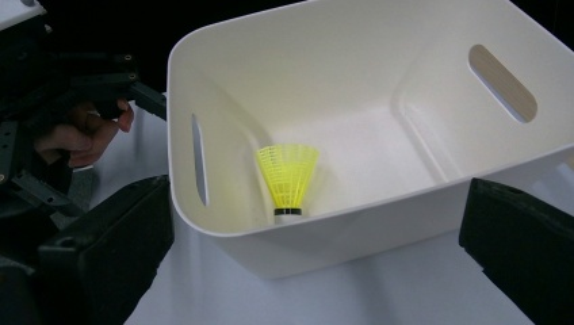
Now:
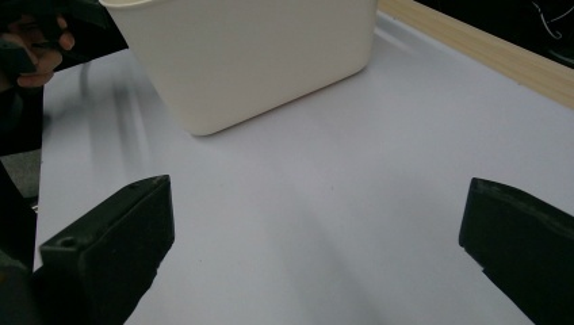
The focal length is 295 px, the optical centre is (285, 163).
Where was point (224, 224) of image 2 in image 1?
out of view
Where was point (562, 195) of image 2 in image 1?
out of view
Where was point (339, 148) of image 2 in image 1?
out of view
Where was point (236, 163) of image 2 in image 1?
out of view
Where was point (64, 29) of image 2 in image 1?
[123, 110]
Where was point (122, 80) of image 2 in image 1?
hidden
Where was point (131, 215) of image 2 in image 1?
on the gripper
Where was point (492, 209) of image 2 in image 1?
on the gripper
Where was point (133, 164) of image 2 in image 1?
[182, 289]
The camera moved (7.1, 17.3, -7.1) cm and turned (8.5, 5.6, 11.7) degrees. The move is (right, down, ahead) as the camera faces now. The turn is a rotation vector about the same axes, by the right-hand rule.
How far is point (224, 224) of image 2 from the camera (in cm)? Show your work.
Match in image 1: out of view, so can't triangulate
Depth by eye ≈ 25.1 cm
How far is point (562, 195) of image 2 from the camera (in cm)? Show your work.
Match in image 1: out of view, so can't triangulate
Depth by eye ≈ 23.0 cm
